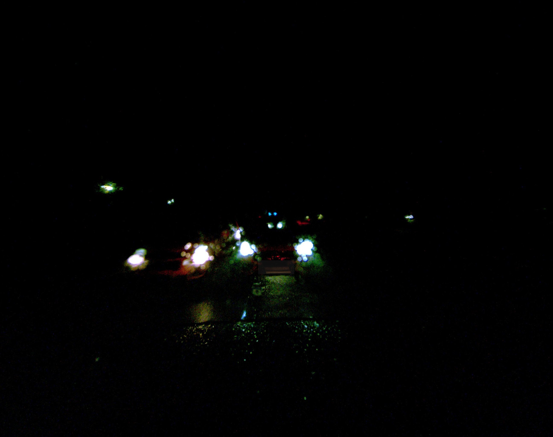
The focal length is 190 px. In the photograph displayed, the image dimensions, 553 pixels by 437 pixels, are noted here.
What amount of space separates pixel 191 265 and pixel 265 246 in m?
1.73

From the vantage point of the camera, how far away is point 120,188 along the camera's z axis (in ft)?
163

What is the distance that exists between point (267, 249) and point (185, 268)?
1838mm

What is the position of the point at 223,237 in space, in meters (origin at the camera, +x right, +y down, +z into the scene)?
(-1.57, 0.47, 5.59)

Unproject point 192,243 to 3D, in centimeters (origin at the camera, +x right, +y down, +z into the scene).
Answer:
(-199, 53, 453)

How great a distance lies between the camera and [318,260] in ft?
25.3

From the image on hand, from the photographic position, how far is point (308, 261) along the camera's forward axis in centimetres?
484

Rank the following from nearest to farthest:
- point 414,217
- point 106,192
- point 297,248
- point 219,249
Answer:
point 297,248 → point 219,249 → point 106,192 → point 414,217

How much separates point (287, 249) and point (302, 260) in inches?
17.7

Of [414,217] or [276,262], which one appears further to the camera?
[414,217]

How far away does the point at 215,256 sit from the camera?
5.05 m

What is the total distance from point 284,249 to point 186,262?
2192 mm

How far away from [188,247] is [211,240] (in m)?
0.53

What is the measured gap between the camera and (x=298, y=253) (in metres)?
4.66

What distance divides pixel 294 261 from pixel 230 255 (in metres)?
2.58

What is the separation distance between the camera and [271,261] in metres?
4.40

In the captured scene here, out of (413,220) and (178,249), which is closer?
(178,249)

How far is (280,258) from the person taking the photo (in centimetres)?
434

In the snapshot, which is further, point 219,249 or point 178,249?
point 219,249

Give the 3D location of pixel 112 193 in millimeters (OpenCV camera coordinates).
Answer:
(-41737, -6980, 49040)

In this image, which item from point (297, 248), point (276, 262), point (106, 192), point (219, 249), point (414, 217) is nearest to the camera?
point (276, 262)

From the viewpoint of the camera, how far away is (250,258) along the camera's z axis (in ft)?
15.0

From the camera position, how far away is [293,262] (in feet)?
14.7
